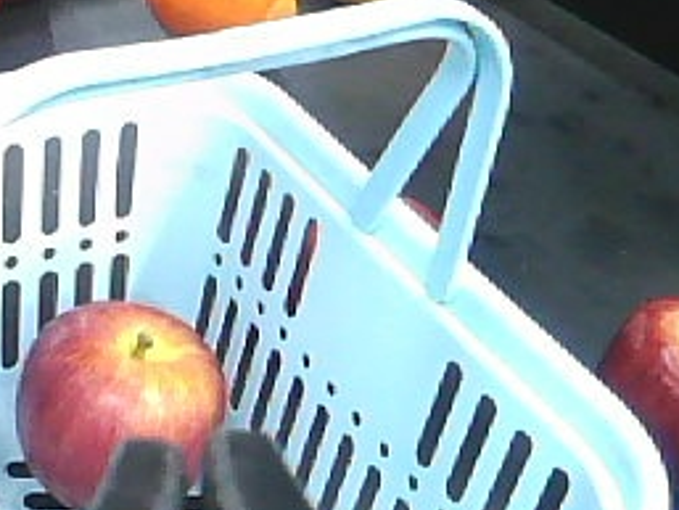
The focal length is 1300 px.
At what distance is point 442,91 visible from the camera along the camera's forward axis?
0.386m

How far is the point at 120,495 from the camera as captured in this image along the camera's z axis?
101 mm

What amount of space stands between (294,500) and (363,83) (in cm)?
72.0

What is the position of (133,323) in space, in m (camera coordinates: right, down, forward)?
(-0.078, 0.026, 0.489)

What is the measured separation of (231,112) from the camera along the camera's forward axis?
0.498 metres

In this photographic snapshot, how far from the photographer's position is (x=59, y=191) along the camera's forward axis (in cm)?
51.0

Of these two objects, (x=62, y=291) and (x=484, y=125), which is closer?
(x=484, y=125)

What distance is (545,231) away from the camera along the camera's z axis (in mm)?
718

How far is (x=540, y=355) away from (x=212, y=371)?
0.472ft

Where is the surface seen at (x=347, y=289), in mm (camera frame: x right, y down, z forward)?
(3, 12, 461)

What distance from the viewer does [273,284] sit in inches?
20.06

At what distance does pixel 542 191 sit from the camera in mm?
749

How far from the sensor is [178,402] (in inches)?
18.70

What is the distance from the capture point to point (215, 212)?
52.1 centimetres

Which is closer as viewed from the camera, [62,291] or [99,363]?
[99,363]

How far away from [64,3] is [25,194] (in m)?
0.373

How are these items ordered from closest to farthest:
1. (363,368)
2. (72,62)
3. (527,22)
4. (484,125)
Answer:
(72,62) < (484,125) < (363,368) < (527,22)

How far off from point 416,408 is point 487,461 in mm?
36

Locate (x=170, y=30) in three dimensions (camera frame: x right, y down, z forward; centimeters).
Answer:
(-10.3, -13.8, 78.8)

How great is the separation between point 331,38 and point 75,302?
24.2 centimetres

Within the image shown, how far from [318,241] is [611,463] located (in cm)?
14.0

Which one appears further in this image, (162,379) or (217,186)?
(217,186)

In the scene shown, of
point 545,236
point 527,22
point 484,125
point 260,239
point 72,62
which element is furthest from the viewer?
point 527,22
